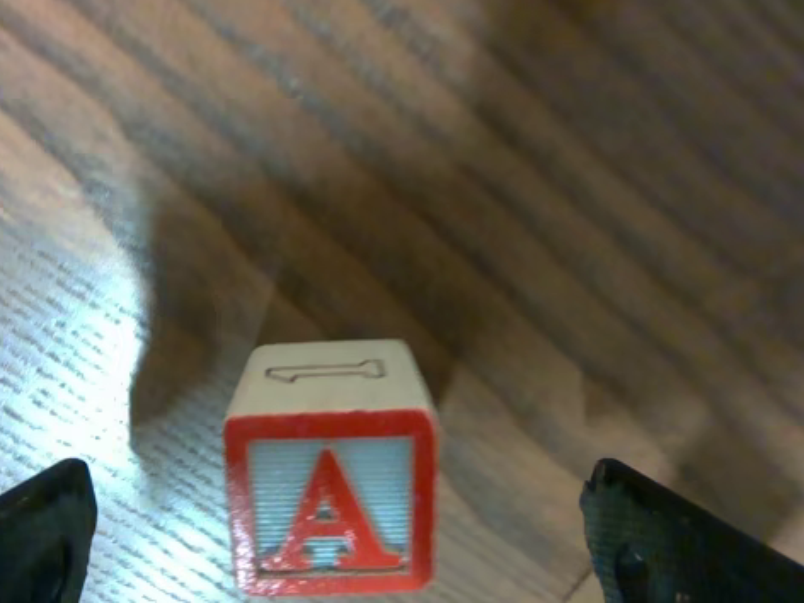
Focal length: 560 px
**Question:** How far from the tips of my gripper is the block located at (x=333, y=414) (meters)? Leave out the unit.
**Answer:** 0.027

